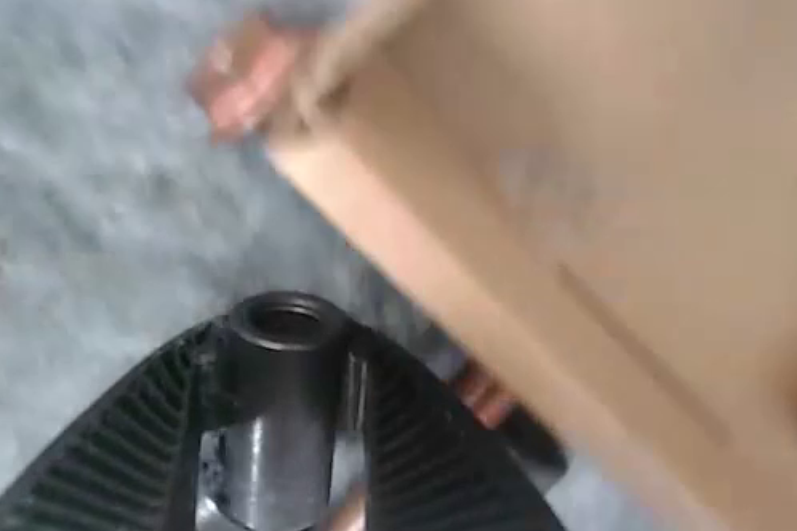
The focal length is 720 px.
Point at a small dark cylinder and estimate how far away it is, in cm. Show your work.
Location: (282, 352)
Endpoints: (260, 529), (290, 292)
Size in pixels = √((290 − 260)² + (529 − 292)²) = 239 px
Physical size ≈ 3.9 cm
Depth = focal length × physical size / size in pixels = 720 × 3.9 / 239 = 11.7 cm
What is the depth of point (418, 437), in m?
0.099
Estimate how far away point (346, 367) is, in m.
0.117
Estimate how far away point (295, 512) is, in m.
0.118
